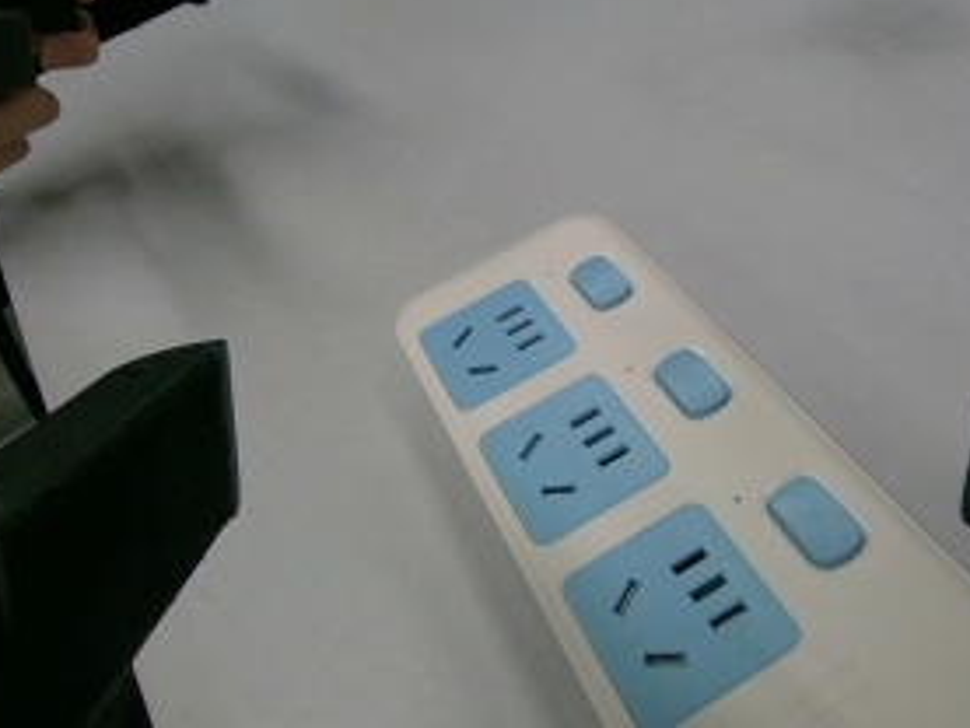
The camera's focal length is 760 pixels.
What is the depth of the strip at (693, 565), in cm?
15.5
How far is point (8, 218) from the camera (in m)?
0.386
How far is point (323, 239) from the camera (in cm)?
30.3
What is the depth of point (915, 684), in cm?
12.6
